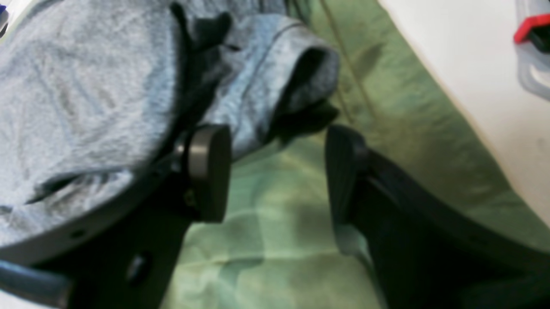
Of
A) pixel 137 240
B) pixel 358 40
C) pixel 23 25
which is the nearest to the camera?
pixel 137 240

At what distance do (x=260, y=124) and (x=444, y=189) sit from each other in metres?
0.091

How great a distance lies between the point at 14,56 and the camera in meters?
0.277

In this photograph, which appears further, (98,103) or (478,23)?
(98,103)

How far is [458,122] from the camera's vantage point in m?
0.111

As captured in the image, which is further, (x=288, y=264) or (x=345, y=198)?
(x=288, y=264)

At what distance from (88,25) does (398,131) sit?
0.304 metres

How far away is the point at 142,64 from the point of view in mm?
197

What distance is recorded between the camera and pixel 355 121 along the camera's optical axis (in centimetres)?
12.7

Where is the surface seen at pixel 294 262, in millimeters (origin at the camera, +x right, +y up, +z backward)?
(9, -53, -116)

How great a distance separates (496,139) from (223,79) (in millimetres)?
147

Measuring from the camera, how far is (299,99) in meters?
0.117

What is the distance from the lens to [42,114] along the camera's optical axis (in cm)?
22.5

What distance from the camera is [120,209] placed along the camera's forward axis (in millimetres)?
61

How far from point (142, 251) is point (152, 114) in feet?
0.312

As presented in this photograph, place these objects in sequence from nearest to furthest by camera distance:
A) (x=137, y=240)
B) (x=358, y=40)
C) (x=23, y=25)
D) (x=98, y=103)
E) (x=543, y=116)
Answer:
(x=137, y=240), (x=543, y=116), (x=358, y=40), (x=98, y=103), (x=23, y=25)

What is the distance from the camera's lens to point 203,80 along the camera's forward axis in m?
0.155

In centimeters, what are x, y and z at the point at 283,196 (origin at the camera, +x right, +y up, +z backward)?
(0.4, -2.3, -12.7)

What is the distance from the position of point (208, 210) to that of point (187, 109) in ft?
0.302

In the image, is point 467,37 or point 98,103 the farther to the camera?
point 98,103

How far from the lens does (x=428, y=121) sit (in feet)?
0.379

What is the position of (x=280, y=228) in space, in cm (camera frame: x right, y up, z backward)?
(0.3, -3.8, -12.2)

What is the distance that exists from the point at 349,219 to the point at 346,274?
0.037 meters
